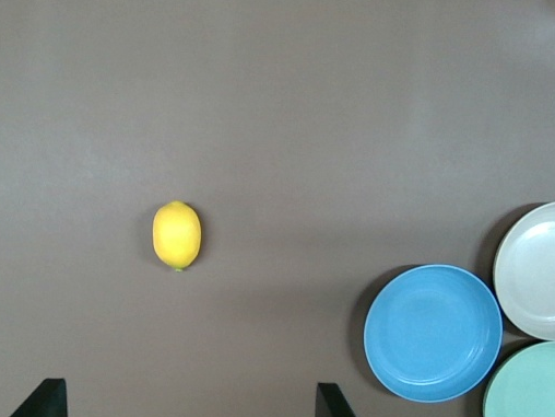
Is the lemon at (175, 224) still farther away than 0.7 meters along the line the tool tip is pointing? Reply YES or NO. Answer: NO
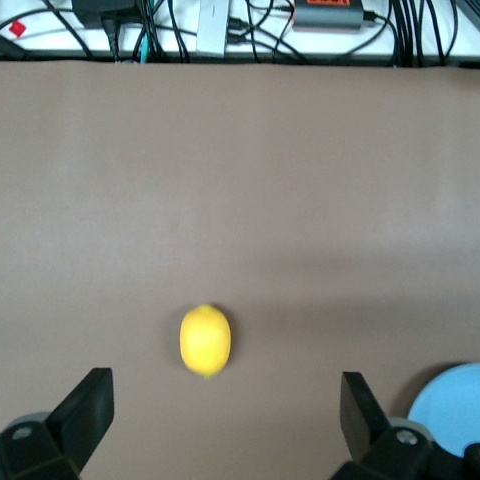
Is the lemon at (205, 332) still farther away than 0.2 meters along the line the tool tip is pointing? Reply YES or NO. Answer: YES
